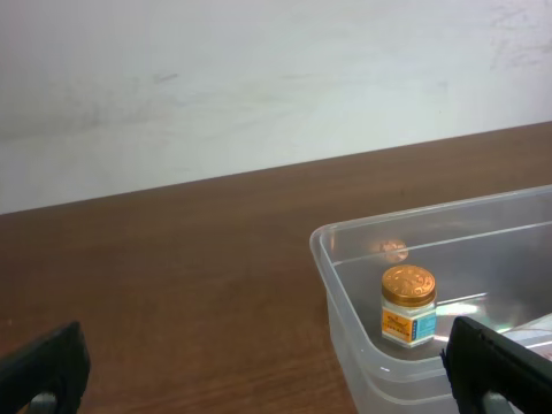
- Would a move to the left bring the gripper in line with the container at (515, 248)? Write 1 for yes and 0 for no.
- 0
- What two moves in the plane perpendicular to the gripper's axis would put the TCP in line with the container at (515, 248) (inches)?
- It's 8.2 in right and 3.9 in down in the gripper's frame.
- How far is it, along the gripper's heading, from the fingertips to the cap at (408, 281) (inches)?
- About 6.3 in, forward only.
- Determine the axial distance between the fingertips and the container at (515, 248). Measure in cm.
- Something like 19.8 cm.
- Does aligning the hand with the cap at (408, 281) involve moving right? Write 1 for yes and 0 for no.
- 1
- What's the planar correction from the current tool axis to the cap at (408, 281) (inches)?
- To center the cap at (408, 281) on the tool axis, the gripper moves 4.1 in right and 4.0 in down.
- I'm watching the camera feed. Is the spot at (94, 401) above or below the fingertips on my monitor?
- The spot at (94, 401) appears below the fingertips in the shot.
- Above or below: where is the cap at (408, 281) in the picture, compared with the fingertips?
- The cap at (408, 281) appears above the fingertips in the picture.
